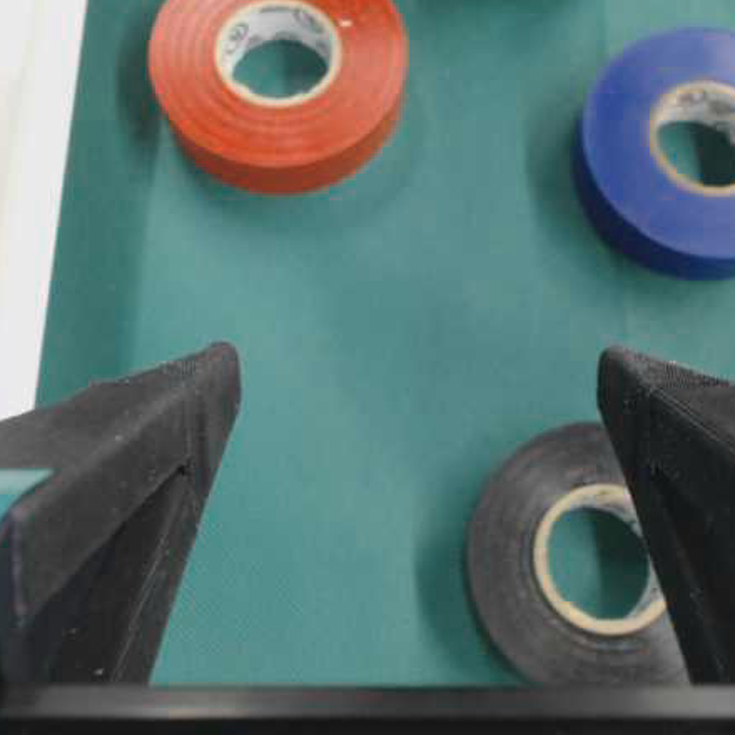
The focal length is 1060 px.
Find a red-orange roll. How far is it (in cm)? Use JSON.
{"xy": [299, 142], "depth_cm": 29.8}
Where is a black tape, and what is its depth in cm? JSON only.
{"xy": [552, 650], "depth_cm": 25.8}
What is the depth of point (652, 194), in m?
0.299
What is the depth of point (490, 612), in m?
0.261
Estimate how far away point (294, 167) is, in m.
0.297
